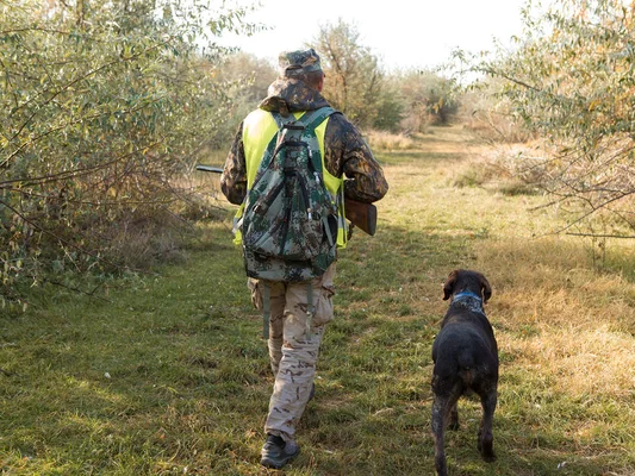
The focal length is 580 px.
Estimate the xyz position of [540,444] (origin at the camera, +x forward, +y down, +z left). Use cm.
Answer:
(359, 129, -139)

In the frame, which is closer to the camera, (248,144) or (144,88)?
(248,144)

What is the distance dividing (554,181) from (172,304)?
492 centimetres

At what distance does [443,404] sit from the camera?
10.4ft

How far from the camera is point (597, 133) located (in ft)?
19.8

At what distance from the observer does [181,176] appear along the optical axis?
28.7 feet

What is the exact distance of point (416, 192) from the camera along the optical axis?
50.0 feet

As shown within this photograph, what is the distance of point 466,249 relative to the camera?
8.79 metres

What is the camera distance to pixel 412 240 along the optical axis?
31.6 feet

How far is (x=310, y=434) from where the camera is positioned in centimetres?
372

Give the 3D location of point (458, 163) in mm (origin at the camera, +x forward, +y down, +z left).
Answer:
(18384, -2377, -4486)

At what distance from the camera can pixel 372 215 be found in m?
3.61

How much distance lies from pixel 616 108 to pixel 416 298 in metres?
2.95

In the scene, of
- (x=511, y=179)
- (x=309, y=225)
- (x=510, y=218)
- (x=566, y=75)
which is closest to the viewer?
(x=309, y=225)

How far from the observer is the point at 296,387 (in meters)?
3.38

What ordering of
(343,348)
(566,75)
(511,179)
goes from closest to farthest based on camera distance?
(343,348) < (566,75) < (511,179)

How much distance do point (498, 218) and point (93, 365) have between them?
8644 mm

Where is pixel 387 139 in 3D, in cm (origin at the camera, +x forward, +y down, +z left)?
(2925, -498, -356)

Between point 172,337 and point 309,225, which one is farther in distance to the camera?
point 172,337

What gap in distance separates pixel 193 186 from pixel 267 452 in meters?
6.66

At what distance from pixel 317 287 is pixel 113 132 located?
11.7 feet

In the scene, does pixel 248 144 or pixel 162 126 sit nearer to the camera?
pixel 248 144

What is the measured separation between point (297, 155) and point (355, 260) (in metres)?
5.50
